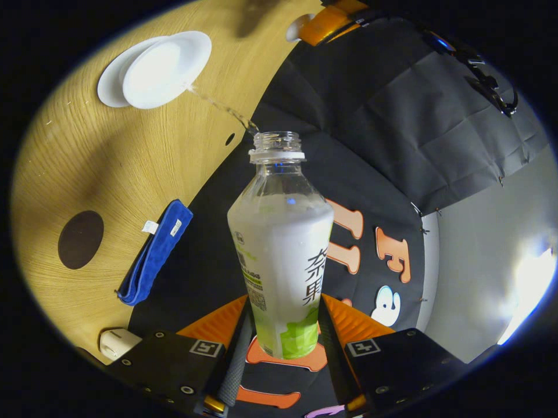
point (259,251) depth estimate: 8 cm
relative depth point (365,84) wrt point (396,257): -18 cm
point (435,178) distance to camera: 78 cm
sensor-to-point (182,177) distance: 48 cm
